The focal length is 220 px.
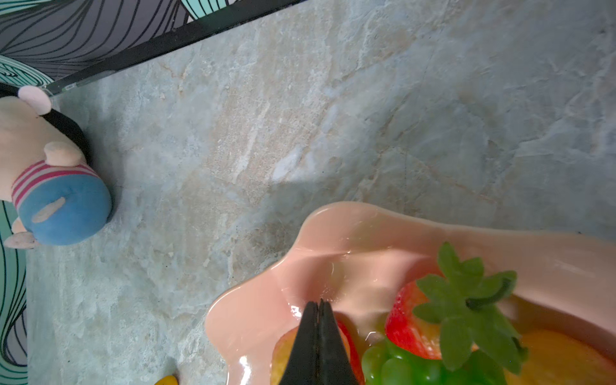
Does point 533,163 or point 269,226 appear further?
point 269,226

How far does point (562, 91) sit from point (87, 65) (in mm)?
561

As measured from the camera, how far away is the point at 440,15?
0.144 metres

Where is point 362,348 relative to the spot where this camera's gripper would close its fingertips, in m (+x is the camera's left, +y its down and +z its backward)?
(-0.032, 0.051, -0.054)

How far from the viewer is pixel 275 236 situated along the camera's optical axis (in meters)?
0.192

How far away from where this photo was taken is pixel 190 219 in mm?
232

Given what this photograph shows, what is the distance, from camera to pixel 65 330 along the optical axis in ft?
1.093

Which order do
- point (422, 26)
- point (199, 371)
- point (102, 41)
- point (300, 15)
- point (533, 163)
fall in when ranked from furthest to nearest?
1. point (102, 41)
2. point (199, 371)
3. point (300, 15)
4. point (422, 26)
5. point (533, 163)

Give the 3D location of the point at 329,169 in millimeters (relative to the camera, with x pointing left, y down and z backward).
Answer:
(-10, -15, -173)

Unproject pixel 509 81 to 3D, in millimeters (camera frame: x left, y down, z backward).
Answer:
(-116, -61, -130)

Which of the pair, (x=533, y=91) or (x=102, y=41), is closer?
(x=533, y=91)

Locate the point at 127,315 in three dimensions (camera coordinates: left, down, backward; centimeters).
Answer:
(24.1, 15.0, -27.5)

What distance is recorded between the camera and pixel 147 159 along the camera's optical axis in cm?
25.8

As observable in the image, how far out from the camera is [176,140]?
24.0 centimetres

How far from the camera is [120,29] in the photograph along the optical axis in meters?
0.269

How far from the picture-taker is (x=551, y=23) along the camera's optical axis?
12.3 cm

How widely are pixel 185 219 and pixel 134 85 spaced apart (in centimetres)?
17.6

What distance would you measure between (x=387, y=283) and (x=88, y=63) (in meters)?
0.506

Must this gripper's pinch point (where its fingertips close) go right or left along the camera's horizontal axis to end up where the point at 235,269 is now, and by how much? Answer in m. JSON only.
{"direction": "left", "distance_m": 0.077}

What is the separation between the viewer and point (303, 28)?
182 mm

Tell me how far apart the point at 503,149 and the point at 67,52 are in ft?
1.732

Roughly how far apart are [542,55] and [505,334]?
14.4 centimetres

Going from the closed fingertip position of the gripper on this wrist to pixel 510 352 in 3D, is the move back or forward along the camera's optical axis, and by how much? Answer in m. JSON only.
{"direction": "back", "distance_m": 0.018}

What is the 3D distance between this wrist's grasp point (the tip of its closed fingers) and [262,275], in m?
0.048

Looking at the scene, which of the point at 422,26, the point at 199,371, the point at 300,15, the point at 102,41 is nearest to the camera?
the point at 422,26

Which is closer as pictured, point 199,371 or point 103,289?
point 199,371

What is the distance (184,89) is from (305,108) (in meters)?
0.150
